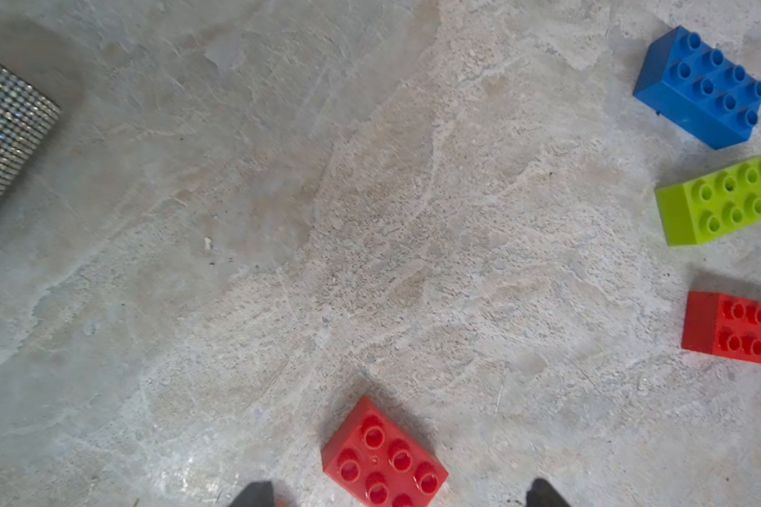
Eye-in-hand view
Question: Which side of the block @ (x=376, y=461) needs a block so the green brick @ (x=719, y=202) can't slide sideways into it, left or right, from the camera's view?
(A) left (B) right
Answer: (B) right

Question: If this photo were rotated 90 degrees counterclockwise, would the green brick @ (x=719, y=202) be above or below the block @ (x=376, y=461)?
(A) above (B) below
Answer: (A) above

